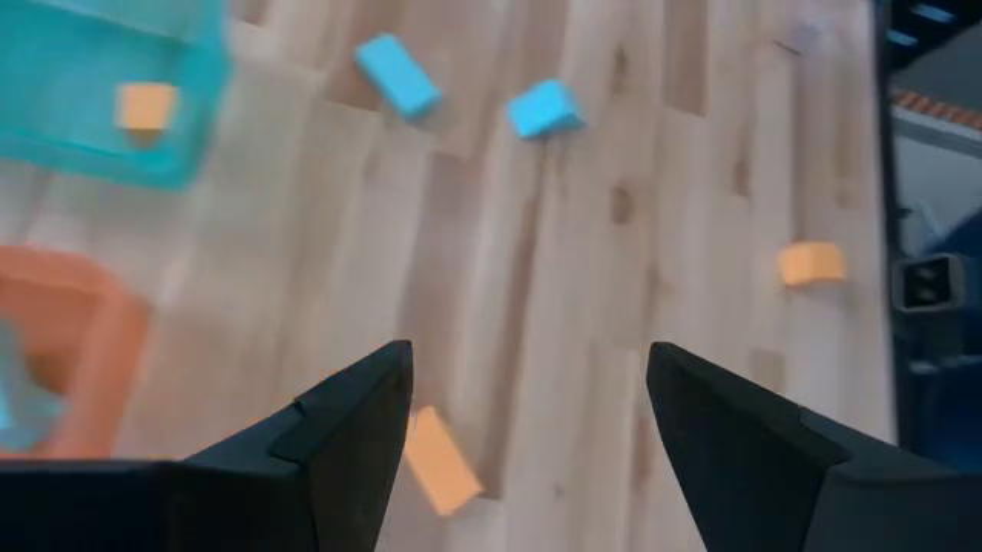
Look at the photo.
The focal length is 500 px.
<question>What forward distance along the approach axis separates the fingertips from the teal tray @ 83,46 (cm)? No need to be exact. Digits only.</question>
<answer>26</answer>
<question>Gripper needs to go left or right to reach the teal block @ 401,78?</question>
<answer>left</answer>
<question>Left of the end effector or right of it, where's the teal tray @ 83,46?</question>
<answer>left</answer>
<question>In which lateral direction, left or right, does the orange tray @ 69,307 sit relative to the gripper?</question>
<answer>left</answer>
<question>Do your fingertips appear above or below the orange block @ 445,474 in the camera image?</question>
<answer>above</answer>
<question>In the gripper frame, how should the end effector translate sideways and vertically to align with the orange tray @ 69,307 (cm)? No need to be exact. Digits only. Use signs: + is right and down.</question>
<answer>[-26, 6]</answer>
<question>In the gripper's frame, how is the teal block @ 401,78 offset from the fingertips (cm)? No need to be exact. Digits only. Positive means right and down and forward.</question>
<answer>[-8, -7, 28]</answer>
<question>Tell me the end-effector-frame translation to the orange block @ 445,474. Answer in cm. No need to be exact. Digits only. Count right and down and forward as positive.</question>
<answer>[-4, 16, 15]</answer>
